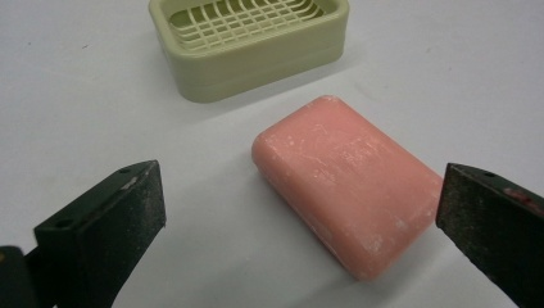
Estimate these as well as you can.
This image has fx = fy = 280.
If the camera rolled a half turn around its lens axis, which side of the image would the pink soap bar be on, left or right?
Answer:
left
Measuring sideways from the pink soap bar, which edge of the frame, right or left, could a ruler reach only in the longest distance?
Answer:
left
